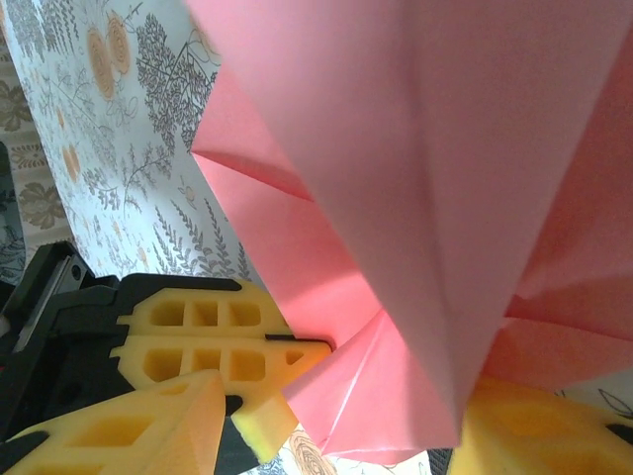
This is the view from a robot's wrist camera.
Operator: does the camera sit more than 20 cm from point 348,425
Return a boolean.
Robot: False
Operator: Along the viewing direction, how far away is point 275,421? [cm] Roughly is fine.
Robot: 11
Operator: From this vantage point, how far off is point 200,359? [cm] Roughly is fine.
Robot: 11
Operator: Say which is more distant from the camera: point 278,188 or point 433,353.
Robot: point 278,188
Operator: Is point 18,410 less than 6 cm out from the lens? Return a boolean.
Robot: False
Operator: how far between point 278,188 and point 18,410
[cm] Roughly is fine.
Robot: 8
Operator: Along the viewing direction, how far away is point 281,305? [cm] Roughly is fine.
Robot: 11
